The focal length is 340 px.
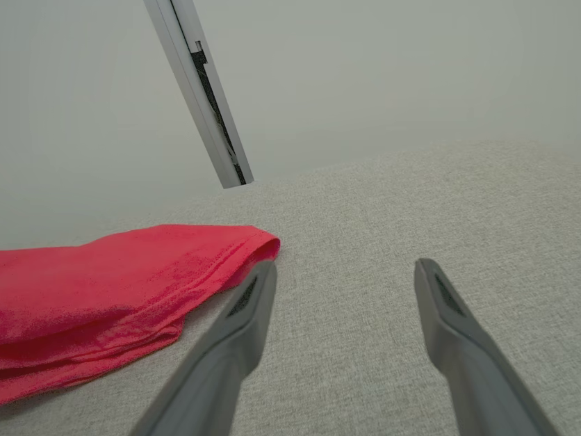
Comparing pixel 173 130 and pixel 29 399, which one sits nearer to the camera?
pixel 29 399

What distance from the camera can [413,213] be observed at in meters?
0.279

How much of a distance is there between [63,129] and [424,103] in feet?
2.172

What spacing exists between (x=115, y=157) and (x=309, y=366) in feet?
2.088

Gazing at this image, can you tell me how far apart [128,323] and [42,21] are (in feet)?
1.930

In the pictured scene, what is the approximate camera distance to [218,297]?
23.7cm

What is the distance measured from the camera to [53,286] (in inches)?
8.44

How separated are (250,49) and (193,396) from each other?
2.095ft

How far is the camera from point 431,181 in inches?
12.61

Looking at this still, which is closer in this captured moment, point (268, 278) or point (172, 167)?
point (268, 278)

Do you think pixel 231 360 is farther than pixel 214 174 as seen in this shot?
No

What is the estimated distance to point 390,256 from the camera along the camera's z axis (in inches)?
9.35

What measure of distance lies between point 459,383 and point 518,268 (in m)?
0.176

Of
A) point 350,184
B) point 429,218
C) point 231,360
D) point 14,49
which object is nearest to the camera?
point 231,360

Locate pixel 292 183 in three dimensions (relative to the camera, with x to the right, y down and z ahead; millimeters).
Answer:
(3, -40, 401)

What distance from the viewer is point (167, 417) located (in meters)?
0.060

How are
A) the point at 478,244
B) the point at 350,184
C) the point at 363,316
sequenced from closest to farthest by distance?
the point at 363,316 → the point at 478,244 → the point at 350,184

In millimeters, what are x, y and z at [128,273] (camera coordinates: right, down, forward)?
(-101, 35, 228)

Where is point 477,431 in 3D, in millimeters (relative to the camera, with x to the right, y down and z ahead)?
(34, 39, 56)

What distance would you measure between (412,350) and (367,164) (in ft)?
0.886

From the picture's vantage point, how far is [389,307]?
0.653ft

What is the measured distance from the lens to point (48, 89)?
626mm

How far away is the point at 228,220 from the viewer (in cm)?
34.1
